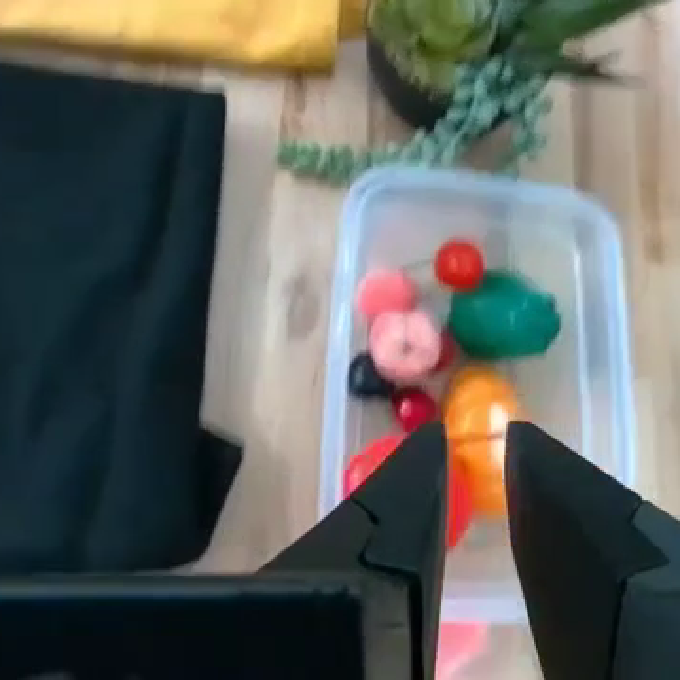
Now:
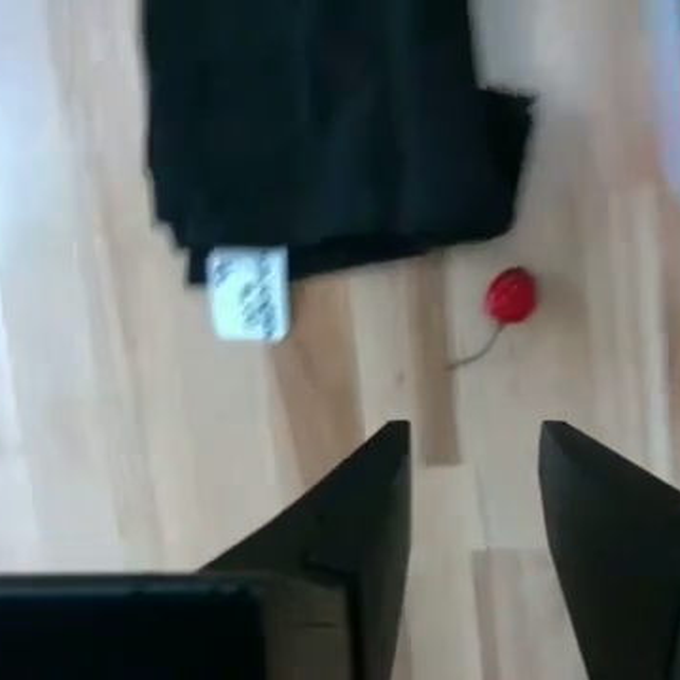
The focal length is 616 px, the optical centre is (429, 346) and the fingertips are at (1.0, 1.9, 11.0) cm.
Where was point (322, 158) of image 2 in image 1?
[23, 466]
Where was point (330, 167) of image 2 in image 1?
[28, 477]
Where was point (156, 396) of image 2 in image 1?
out of view
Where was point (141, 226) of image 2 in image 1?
out of view
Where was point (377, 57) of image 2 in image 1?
[110, 383]
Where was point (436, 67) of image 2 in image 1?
[162, 405]
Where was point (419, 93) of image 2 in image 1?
[140, 424]
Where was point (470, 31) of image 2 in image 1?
[203, 375]
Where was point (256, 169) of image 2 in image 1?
out of view
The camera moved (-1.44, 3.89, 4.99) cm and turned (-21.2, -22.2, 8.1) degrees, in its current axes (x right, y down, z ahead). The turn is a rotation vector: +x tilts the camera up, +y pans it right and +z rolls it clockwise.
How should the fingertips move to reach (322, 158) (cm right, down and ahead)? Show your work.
Match in image 1: (23, 466)
Lens distortion: small
Corrected for the turn = (23, 466) rotated by (21.2, 22.2, -8.1) degrees = (313, 265)
Shift in y = 265 − 158 = 107 px
Pixels from centre = 265 − 346 = -81 px
Depth = (focal length × move down − pixels from centre × move ahead) ÷ shift = (616 × 3.89 − (-81) × 4.99) ÷ 107 = (2396.24 − (-404.19)) ÷ 107 = 2800.43 ÷ 107 = 26.2 cm
Right of the camera = (x − centre x) × depth ÷ focal length = (322 − 429) × 26.2 ÷ 616 = -4.6 cm
Down from the camera = (y − centre y) × depth ÷ focal length = (158 − 346) × 26.2 ÷ 616 = -8.0 cm
From the fingertips = (right, down, depth) − fingertips = (-4.6, -8.0, 26.2) − (1.0, 1.9, 11.0) = (-5.6, -9.9, 15.2) cm
Between the fingers? no
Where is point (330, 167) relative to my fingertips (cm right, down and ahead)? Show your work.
Match in image 1: (28, 477)
Lens distortion: small
Corrected for the turn = (28, 477) rotated by (21.2, 22.2, -8.1) degrees = (319, 273)
Shift in y = 273 − 167 = 106 px
Pixels from centre = 273 − 346 = -73 px
Depth = (focal length × move down − pixels from centre × move ahead) ÷ shift = (616 × 3.89 − (-73) × 4.99) ÷ 106 = (2396.24 − (-364.27)) ÷ 106 = 2760.51 ÷ 106 = 26.0 cm
Right of the camera = (x − centre x) × depth ÷ focal length = (330 − 429) × 26.0 ÷ 616 = -4.2 cm
Down from the camera = (y − centre y) × depth ÷ focal length = (167 − 346) × 26.0 ÷ 616 = -7.6 cm
From the fingertips = (right, down, depth) − fingertips = (-4.2, -7.6, 26.0) − (1.0, 1.9, 11.0) = (-5.2, -9.5, 15.0) cm
Between the fingers? no
